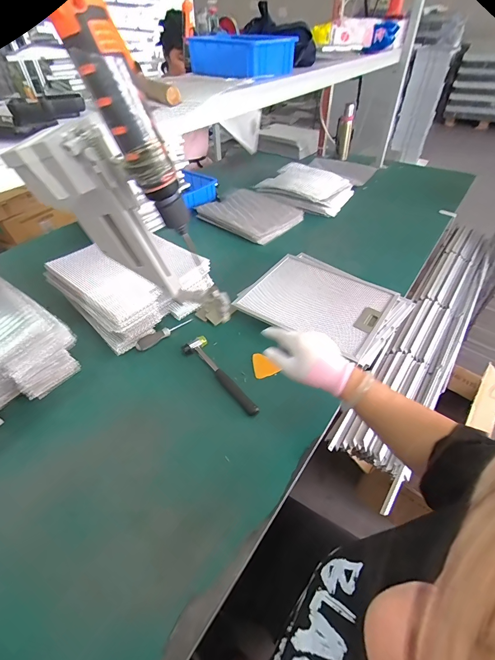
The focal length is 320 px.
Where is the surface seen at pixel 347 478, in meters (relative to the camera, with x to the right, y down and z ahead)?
(0.359, 0.536, 1.142)

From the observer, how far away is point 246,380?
0.703 m

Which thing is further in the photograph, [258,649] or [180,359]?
[258,649]

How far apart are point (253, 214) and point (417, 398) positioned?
827 mm

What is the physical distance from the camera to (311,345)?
50.4 centimetres

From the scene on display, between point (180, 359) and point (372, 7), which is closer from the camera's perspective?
point (180, 359)

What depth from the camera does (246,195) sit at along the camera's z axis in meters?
1.311

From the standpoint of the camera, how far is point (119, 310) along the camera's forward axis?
0.694m

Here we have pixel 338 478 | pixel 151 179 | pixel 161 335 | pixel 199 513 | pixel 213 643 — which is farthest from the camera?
pixel 338 478

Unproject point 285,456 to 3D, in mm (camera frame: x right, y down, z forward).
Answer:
(82, 271, 680)

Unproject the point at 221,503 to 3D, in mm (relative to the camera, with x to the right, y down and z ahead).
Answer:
(-56, 366, 670)

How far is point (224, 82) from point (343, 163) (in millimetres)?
1012

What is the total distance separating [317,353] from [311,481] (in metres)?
0.865

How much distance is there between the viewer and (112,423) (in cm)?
67.5

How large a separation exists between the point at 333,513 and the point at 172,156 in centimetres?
136.9

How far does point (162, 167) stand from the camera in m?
0.258

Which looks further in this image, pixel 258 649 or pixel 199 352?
pixel 258 649

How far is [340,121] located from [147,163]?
5.626 ft

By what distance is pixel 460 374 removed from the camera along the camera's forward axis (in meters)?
1.072

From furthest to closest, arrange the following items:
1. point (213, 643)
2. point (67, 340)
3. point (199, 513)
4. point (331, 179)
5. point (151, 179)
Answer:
point (331, 179)
point (213, 643)
point (199, 513)
point (67, 340)
point (151, 179)

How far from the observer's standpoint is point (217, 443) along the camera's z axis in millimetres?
702

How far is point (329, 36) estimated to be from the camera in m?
1.110

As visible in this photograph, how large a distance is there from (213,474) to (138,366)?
11.45 inches
